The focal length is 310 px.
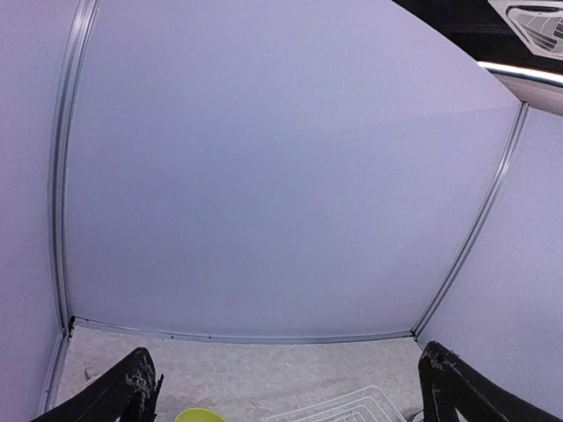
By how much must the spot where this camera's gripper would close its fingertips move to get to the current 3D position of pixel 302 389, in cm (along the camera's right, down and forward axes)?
(4.9, 40.0, 60.3)

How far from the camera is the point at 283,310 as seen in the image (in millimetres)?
828

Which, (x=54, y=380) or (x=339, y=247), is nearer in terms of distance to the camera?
(x=54, y=380)

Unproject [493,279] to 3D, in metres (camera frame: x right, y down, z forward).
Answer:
(0.694, 0.223, 0.846)

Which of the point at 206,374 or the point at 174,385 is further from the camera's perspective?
the point at 206,374

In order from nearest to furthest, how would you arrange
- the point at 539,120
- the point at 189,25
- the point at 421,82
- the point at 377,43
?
the point at 189,25 → the point at 377,43 → the point at 421,82 → the point at 539,120

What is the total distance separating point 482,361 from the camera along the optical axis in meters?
0.795

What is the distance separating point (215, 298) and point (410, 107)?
2.180 ft

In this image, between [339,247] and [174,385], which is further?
[339,247]

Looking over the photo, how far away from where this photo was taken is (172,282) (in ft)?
2.261

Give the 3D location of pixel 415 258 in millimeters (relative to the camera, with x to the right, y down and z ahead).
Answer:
(416, 148, 905)

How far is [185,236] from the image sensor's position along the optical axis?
0.648 m

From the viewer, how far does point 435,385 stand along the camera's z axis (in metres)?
0.080

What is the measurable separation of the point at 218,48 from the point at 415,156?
533 millimetres

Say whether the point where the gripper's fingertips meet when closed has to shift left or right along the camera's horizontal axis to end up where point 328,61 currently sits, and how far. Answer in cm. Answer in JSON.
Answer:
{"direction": "right", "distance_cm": 9.1}

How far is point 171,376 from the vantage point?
2.019 feet

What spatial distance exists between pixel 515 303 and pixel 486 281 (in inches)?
5.32

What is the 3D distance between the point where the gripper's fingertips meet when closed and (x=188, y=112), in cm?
53.4

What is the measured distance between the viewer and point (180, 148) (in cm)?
56.5

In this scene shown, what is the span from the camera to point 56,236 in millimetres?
527

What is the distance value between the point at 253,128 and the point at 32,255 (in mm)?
489

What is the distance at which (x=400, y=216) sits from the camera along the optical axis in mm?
807

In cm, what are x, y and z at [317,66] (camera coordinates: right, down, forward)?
(6.9, -28.8, 57.0)

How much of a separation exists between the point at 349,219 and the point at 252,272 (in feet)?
0.888

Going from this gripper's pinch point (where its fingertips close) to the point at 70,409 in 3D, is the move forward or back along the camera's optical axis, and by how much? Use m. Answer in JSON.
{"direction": "back", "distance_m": 0.041}

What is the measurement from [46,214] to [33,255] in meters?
0.087

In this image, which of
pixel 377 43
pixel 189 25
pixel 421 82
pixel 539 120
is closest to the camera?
pixel 189 25
